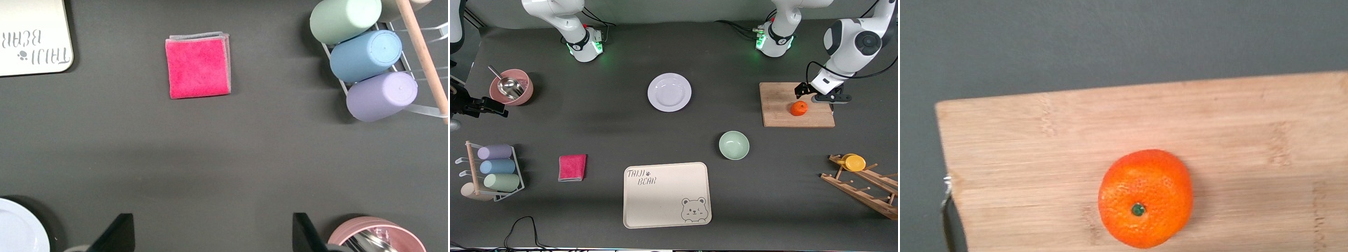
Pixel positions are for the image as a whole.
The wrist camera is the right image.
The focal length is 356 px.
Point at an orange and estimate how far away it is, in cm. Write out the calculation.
Pixel: (1145, 197)
Edges: (1145, 149), (1145, 247)
Span in pixels = 247 - 149 = 98 px
True span: about 6.9 cm
Depth = focal length * true span / span in pixels = 356 * 6.9 / 98 = 25.1 cm
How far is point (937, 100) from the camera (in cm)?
29.9
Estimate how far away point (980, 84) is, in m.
0.295
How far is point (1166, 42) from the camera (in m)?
0.284
